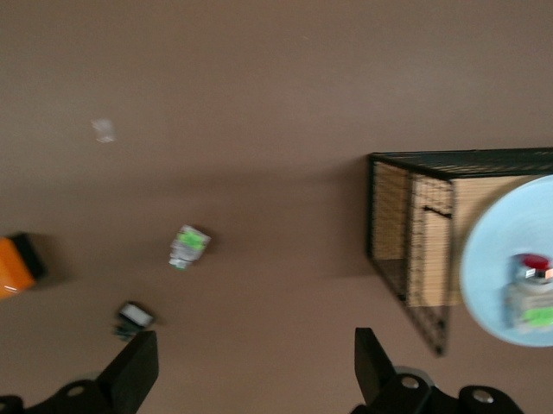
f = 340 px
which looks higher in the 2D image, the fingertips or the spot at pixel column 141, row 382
the fingertips
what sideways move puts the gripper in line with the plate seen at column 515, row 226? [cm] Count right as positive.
24.7
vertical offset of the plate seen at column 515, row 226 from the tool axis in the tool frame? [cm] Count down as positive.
-3.1
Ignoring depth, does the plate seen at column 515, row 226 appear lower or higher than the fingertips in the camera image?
higher
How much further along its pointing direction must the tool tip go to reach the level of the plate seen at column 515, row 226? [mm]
173
